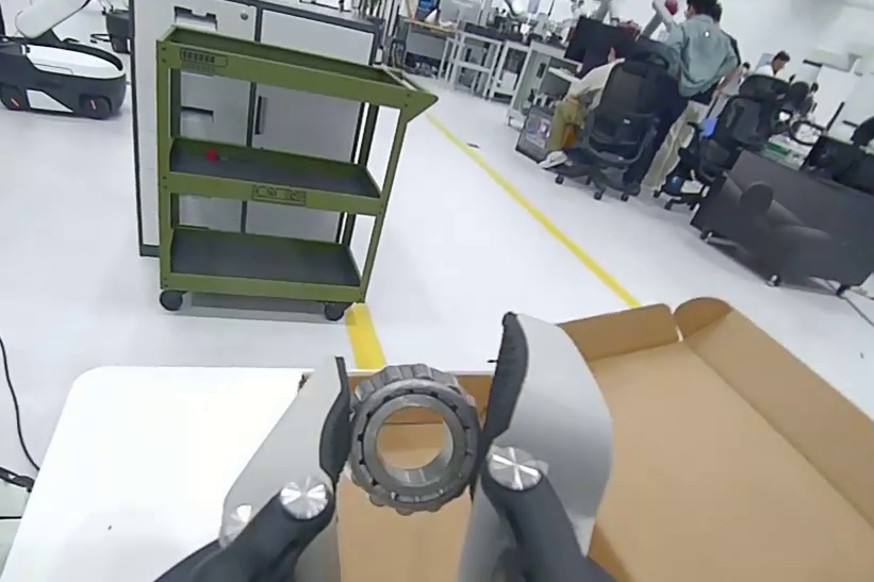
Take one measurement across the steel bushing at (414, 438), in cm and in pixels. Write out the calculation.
True size ~ 3.5 cm
Edges: (410, 511), (419, 365)
Size in the image = sqrt((419 - 410)**2 + (511 - 365)**2) = 146 px
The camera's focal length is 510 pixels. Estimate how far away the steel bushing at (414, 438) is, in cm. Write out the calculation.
Depth = focal length * true size / size in the image = 510 * 3.5 / 146 = 12.2 cm
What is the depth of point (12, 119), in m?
2.486
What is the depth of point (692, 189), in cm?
378.1
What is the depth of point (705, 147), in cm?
333.2
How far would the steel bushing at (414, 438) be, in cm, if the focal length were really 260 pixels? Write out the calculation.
Depth = focal length * true size / size in the image = 260 * 3.5 / 146 = 6.2 cm
